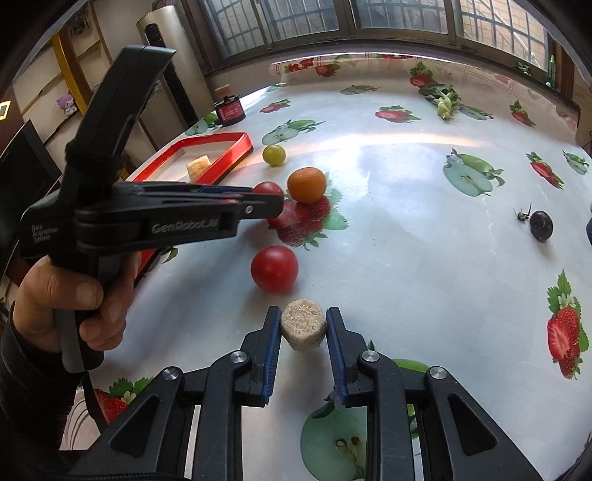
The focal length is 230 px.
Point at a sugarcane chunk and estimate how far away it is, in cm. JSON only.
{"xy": [303, 329], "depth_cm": 10.5}
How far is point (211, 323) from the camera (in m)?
0.156
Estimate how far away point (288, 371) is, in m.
0.126
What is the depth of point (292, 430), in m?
0.104
